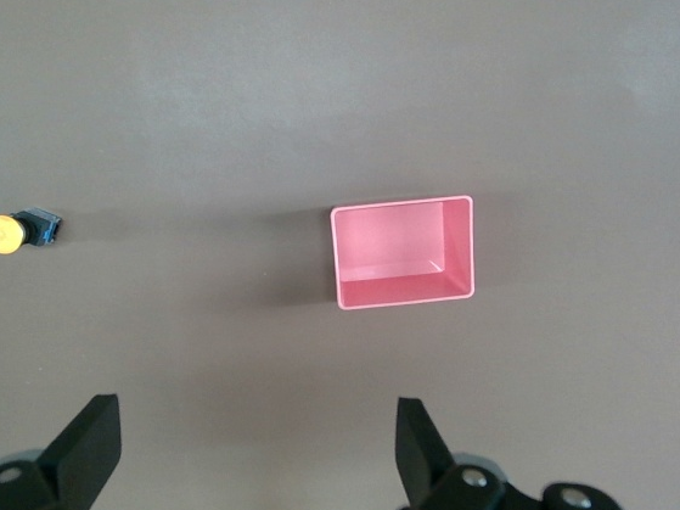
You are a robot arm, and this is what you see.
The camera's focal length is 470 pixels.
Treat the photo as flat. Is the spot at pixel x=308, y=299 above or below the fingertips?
The spot at pixel x=308, y=299 appears above the fingertips in the photo.
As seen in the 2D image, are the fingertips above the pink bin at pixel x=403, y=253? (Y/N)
N.
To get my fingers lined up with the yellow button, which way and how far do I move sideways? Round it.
Should be 0.28 m left.
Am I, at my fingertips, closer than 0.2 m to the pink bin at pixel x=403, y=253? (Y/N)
N
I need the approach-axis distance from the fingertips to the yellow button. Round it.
The yellow button: 0.31 m.
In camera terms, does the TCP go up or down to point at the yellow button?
Shift up.
